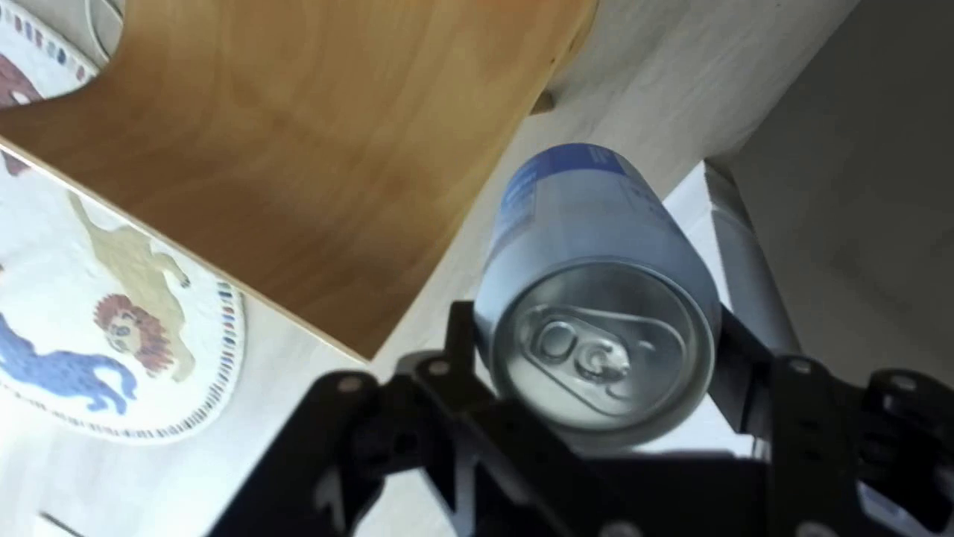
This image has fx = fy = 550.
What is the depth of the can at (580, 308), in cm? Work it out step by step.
Actual size: about 6.4 cm
Edges: (491, 375), (682, 233)
Size in the image = sqrt((682 - 491)^2 + (375 - 233)^2) = 238 px
Distance = focal length * actual size / size in the image = 550 * 6.4 / 238 = 14.8 cm
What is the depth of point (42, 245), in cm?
136.2
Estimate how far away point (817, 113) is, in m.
0.794
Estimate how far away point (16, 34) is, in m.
1.072
